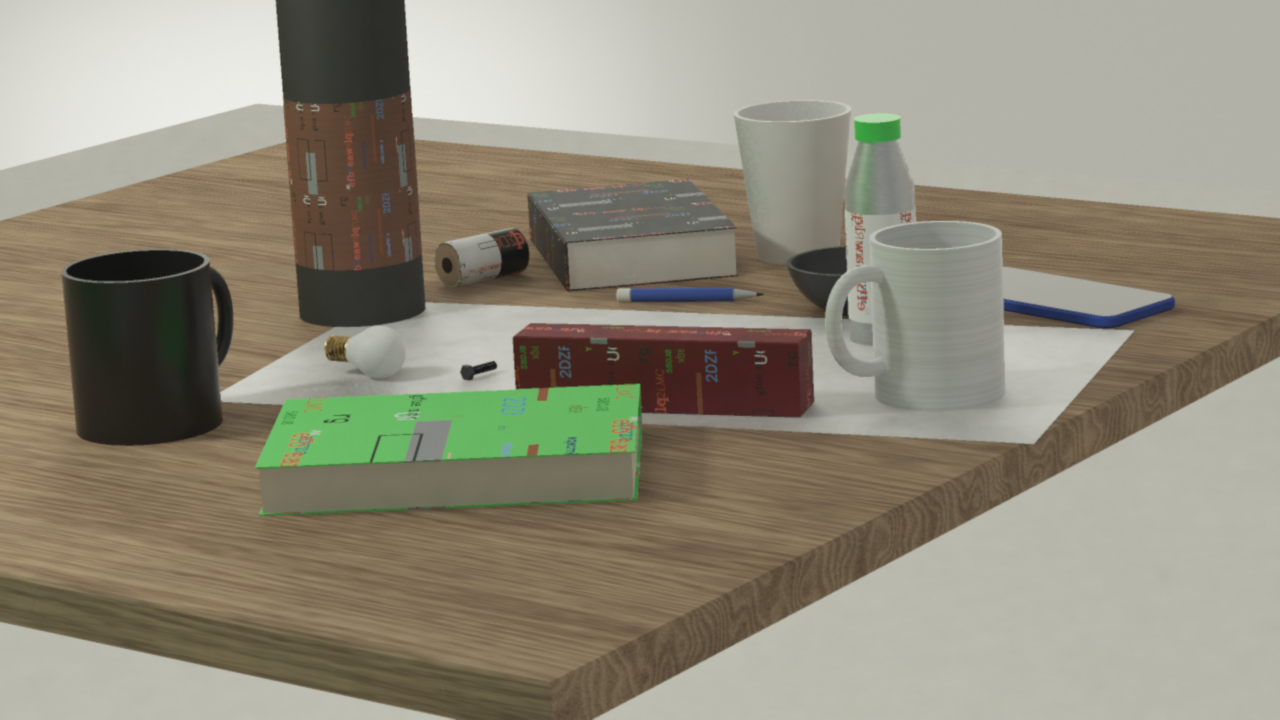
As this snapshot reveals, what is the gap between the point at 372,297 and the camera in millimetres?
2355

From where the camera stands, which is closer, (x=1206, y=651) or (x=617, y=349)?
(x=617, y=349)

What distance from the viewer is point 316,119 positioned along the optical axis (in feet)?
7.633

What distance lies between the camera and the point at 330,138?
2.327 metres

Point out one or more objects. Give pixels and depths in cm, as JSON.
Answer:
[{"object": "phone", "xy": [1079, 299], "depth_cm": 229.9}, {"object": "book", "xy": [631, 235], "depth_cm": 243.1}]

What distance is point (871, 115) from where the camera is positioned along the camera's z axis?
7.319ft

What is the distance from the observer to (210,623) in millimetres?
1774

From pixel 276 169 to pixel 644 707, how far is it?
1.503 meters

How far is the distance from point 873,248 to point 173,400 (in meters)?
0.434

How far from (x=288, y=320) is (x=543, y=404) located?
1.336 ft

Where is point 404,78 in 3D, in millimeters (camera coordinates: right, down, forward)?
(-160, -191, 2345)

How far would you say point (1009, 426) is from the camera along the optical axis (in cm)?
203.8

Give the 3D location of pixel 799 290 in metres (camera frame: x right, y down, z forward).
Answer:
(0.108, -0.047, 2.332)

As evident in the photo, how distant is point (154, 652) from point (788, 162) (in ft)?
2.605

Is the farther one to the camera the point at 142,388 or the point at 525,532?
the point at 142,388

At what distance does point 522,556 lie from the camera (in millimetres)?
1842

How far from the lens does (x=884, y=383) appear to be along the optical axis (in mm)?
2095

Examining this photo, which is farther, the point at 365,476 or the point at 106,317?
the point at 106,317
